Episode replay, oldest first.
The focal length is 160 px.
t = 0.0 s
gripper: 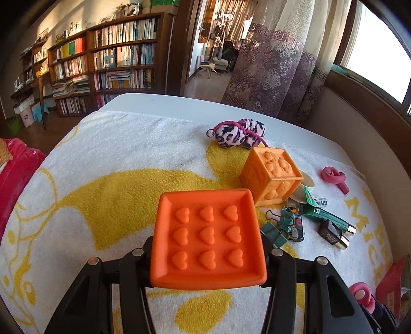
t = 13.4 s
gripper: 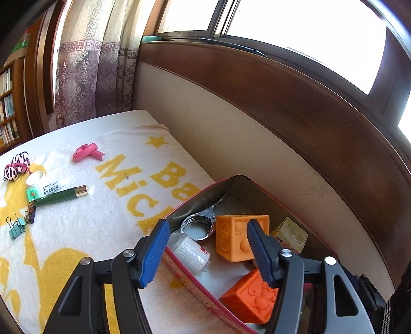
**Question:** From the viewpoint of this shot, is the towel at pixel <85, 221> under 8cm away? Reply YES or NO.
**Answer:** NO

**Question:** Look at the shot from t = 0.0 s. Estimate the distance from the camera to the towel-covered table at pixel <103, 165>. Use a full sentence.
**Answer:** From the lens, the towel-covered table at pixel <103, 165> is about 18.8cm away.

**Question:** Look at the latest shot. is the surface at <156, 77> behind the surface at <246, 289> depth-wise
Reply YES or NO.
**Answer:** YES

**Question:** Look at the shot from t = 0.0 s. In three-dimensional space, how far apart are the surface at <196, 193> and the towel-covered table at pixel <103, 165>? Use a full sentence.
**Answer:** The distance from the surface at <196, 193> to the towel-covered table at pixel <103, 165> is 17.8cm.

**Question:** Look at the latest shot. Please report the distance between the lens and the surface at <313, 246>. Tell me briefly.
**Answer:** The camera is separated from the surface at <313, 246> by 21.0cm.

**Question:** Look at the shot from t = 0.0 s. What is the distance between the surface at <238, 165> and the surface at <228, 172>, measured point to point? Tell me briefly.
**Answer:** Straight-line distance, the surface at <238, 165> to the surface at <228, 172>: 2.6cm.

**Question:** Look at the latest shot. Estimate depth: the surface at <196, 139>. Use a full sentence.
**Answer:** Relative to the camera, the surface at <196, 139> sits at a depth of 41.9cm.

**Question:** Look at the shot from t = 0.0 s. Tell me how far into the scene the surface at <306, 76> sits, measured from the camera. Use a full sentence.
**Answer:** In camera coordinates, the surface at <306, 76> has a depth of 50.4cm.

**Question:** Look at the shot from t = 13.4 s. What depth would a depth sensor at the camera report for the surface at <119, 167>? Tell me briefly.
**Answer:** The surface at <119, 167> sits 28.2cm from the camera.

